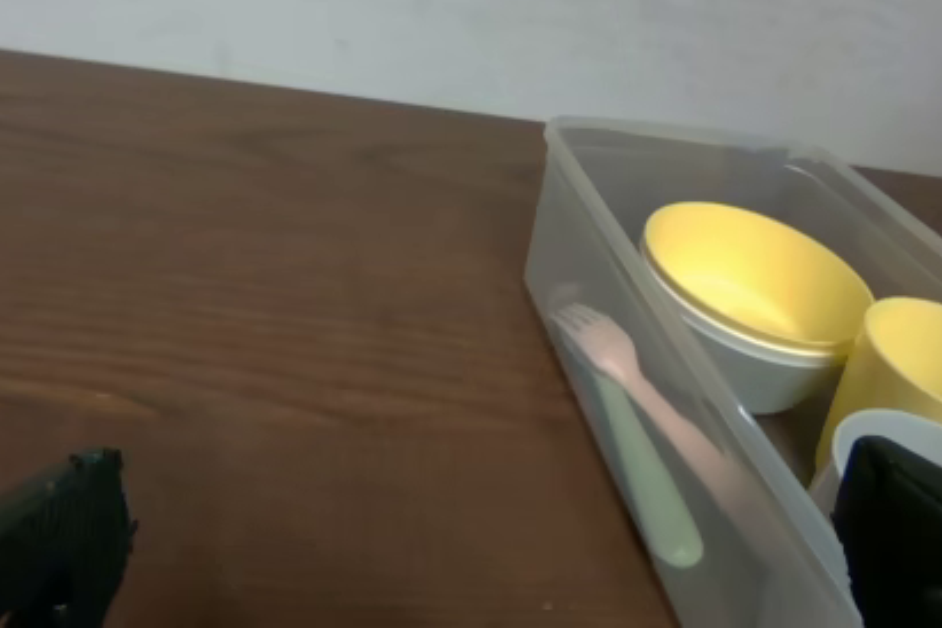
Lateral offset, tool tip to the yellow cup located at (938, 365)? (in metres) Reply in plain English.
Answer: 0.210 m to the right to line up with the yellow cup located at (938, 365).
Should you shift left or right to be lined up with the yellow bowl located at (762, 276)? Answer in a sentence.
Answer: I'd say right.
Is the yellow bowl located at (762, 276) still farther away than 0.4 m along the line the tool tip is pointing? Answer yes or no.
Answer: no
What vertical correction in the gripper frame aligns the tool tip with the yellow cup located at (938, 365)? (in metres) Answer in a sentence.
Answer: The gripper's vertical error to the yellow cup located at (938, 365), expressed in its own frame, is 0.132 m down.
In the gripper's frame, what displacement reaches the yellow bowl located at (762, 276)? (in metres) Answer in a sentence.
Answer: Measured from the fingertips in the end effector's frame, the yellow bowl located at (762, 276) lies 0.169 m to the right, 0.146 m down and 0.298 m forward.
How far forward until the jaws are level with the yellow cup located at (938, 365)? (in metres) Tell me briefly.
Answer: Around 0.196 m to go.
